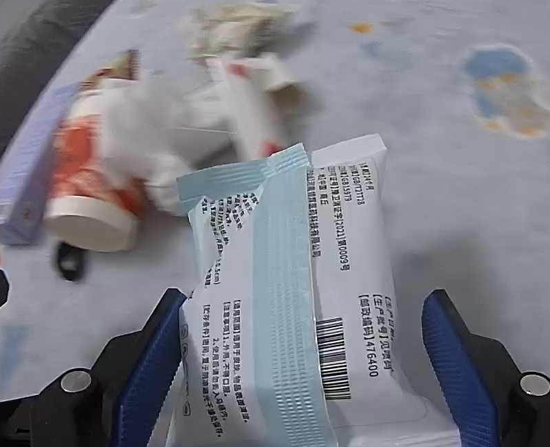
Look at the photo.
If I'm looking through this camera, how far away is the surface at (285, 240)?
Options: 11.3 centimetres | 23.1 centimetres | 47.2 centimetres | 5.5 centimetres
11.3 centimetres
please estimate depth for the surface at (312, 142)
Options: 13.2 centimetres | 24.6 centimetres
24.6 centimetres
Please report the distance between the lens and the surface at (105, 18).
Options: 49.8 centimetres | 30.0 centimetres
49.8 centimetres
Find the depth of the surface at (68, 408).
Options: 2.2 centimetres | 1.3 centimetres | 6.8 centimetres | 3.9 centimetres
6.8 centimetres
